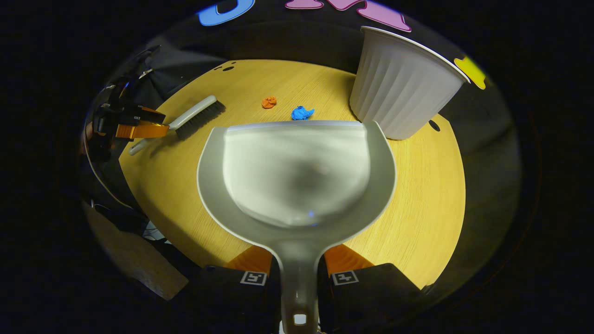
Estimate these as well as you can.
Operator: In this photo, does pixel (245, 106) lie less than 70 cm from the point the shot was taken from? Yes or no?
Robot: yes
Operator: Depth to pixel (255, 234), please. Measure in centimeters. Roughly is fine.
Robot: Maybe 12 cm.
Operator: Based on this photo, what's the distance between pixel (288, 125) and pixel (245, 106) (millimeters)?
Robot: It comes to 187 mm.
